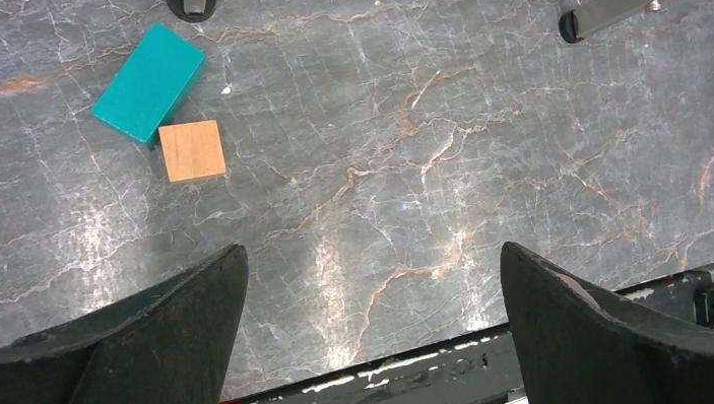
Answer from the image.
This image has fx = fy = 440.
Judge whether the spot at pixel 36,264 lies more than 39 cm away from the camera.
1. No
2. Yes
1
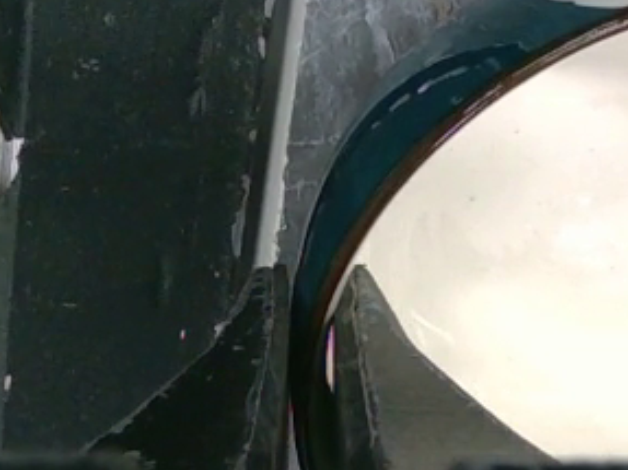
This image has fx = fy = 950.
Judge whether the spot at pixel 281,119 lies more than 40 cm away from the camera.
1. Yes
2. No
2
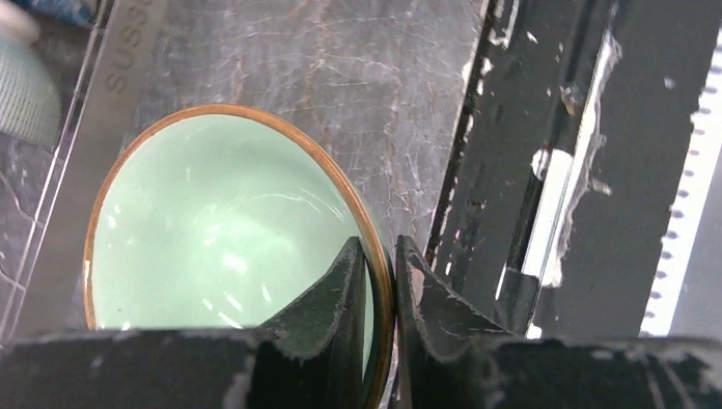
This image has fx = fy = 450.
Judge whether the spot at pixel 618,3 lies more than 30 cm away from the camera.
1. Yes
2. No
2
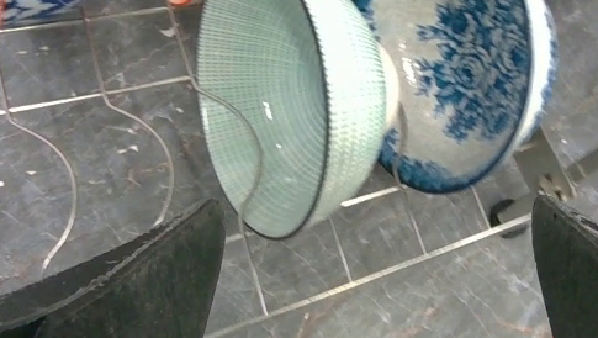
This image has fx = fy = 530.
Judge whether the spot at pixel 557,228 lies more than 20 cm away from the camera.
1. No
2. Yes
1
